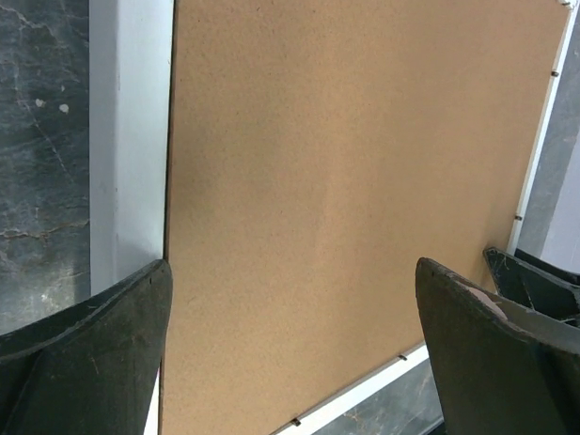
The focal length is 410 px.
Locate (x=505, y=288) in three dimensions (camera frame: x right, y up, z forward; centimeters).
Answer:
(21.1, -7.0, 38.9)

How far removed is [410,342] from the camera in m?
0.332

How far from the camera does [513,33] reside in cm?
32.2

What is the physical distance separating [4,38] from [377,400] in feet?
1.204

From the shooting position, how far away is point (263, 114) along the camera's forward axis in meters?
0.174

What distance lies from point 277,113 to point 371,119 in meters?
0.070

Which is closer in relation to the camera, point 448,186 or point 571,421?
point 571,421

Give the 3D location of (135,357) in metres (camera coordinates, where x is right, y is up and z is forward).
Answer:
(-0.041, -0.038, 0.110)

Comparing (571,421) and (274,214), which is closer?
(571,421)

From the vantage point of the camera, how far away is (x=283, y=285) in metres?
0.212

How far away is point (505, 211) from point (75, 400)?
0.431 metres

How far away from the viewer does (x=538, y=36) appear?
1.168 ft

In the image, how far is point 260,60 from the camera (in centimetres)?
16.7

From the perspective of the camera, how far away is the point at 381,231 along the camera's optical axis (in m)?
0.262

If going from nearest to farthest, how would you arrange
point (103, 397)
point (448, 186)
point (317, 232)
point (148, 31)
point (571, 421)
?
1. point (571, 421)
2. point (103, 397)
3. point (148, 31)
4. point (317, 232)
5. point (448, 186)

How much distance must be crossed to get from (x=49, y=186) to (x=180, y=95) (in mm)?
56

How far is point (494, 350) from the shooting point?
0.087 m

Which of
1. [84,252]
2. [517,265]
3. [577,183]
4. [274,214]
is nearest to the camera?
[84,252]

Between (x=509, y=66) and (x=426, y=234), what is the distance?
0.163 meters

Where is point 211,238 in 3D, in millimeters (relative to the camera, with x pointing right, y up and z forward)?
(-33, -9, 173)

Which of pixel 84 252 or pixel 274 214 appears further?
pixel 274 214

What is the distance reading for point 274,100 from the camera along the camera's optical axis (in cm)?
17.6

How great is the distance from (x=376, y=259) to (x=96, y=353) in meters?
0.203
